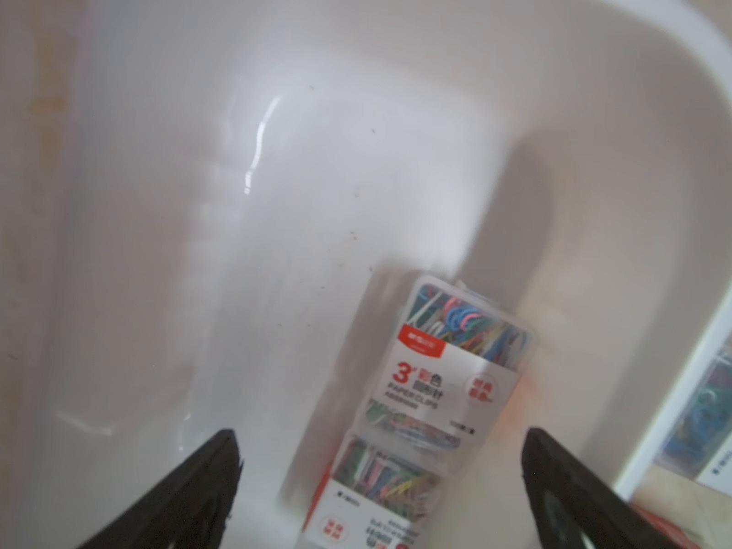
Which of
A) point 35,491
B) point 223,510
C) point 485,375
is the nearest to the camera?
point 223,510

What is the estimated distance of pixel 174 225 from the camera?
150 millimetres

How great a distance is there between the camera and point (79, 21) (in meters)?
0.140

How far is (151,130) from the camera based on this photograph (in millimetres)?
144

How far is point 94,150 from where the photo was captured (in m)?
0.150

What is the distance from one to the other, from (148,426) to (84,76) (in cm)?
16.4

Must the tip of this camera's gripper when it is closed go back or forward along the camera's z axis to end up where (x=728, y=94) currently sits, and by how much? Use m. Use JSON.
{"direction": "back", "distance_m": 0.031}

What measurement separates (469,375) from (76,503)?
0.789 ft

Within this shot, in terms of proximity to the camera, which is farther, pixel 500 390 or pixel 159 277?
pixel 159 277

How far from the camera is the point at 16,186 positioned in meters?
0.159

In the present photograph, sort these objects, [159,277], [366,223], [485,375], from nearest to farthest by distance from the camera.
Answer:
[485,375] < [366,223] < [159,277]

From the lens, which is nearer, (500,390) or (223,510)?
(223,510)

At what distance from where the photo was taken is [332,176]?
0.133 meters

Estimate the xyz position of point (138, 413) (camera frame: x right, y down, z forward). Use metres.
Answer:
(-0.122, 0.070, 0.172)

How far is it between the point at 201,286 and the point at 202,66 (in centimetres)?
9.2

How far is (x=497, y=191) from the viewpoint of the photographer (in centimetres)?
12.5

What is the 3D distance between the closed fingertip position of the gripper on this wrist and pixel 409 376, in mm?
29

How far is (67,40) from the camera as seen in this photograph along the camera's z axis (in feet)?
0.468

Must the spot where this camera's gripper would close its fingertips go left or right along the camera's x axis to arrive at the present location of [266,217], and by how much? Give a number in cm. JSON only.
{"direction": "left", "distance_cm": 4.8}

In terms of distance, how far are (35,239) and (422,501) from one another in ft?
0.723

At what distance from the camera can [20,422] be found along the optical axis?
185 mm

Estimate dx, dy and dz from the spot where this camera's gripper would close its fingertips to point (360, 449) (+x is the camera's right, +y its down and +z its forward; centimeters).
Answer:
(-0.6, 2.0, 3.7)

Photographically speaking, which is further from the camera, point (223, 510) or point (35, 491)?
point (35, 491)

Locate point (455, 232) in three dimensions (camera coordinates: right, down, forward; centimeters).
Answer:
(3.9, -1.7, 13.0)

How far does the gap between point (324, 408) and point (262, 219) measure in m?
0.089

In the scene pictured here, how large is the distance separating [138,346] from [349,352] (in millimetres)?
112

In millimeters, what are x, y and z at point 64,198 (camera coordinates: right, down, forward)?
(-147, -35, 156)
